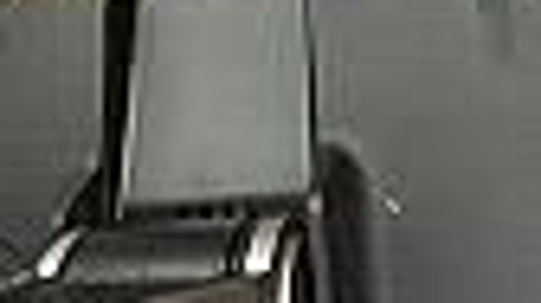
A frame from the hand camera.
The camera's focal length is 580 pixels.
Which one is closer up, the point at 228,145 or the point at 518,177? The point at 518,177.
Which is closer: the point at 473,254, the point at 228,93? The point at 473,254.
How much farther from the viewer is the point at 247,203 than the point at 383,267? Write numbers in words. Sixty-six millimetres.
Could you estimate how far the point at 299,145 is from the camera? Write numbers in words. Four hundred sixty-five millimetres.
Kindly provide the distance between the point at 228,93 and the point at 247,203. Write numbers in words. One hundred millimetres.
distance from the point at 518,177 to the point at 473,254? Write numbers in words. Sixty millimetres.
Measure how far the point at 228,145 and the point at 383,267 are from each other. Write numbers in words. One hundred sixty-six millimetres.
